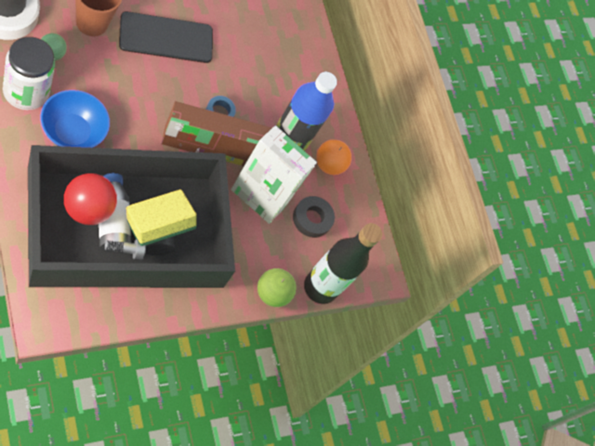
Compute the depth difference, the surface at 568,331 minus the surface at 46,370. Report lengths in metres.
0.48 meters
camera to the bowl @ 74,119 distance pls
Report lengths in metres.
1.69 meters
Not the pixel distance, the real one: how far is the box @ 272,174 from the jar @ 28,72 in metres?
0.40 meters
Which sits further from the lens, the surface at 293,101 or the surface at 326,421?
The surface at 326,421
What's the straight distance from the surface at 46,370 over to the bowl @ 74,119 in metres?
0.93 meters
